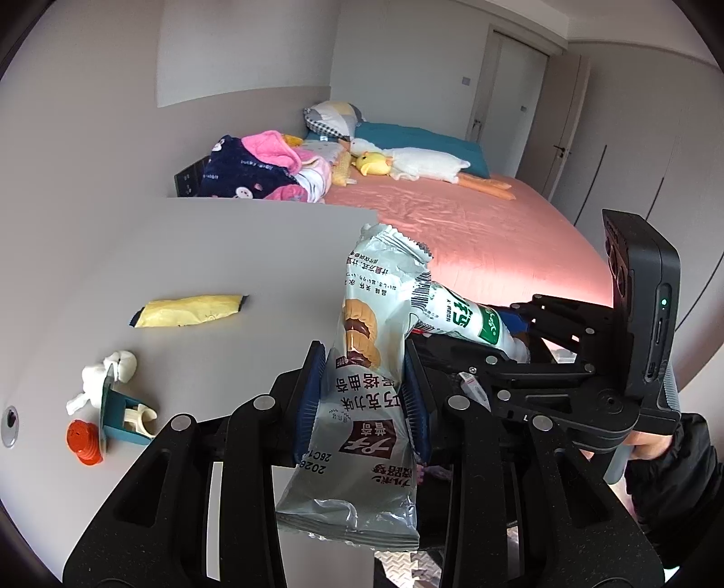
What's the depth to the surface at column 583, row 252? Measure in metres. 1.21
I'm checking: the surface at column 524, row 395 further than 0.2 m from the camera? no
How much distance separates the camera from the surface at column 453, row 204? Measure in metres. 1.36
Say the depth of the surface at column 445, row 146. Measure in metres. 1.72
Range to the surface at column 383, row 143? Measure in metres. 1.69
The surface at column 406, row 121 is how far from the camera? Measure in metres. 2.58
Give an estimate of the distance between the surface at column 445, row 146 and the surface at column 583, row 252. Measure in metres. 1.16
